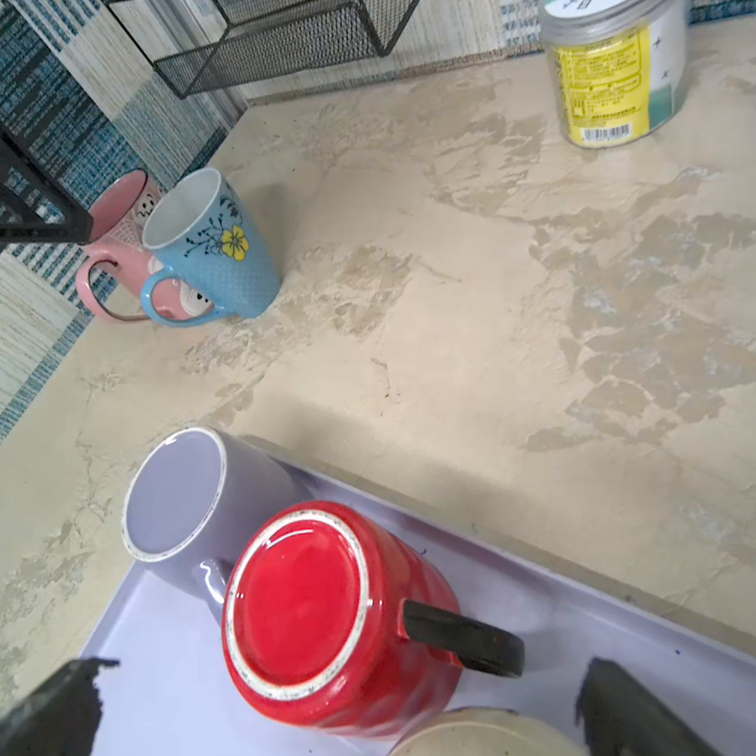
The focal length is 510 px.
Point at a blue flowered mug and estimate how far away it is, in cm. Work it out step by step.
Location: (201, 235)
Edge pixels: (143, 284), (256, 228)
Apparent size = sqrt((256 - 143)^2 + (284 - 228)^2) = 126 px
True size ≈ 10.1 cm
Depth = focal length * true size / apparent size = 510 * 10.1 / 126 = 40.9 cm
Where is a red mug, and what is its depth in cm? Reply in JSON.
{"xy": [351, 642], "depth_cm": 18.4}
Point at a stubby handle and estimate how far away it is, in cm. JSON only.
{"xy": [486, 648], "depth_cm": 19.6}
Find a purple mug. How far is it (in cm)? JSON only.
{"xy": [206, 489], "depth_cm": 26.3}
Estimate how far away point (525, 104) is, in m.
0.429
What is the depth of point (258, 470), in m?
0.285
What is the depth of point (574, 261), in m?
0.328
